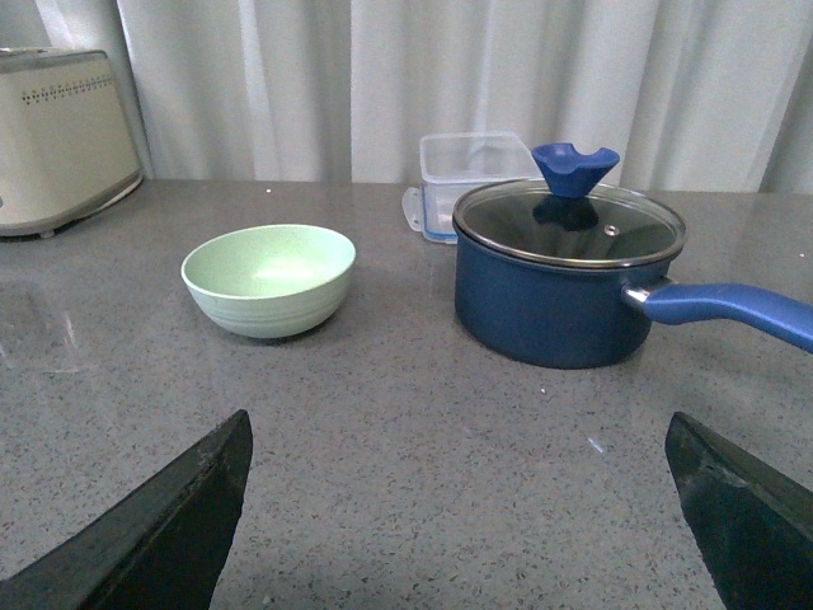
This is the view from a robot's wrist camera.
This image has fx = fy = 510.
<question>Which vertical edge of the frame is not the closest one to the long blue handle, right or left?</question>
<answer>Left</answer>
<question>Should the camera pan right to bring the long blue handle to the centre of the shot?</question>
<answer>Yes</answer>
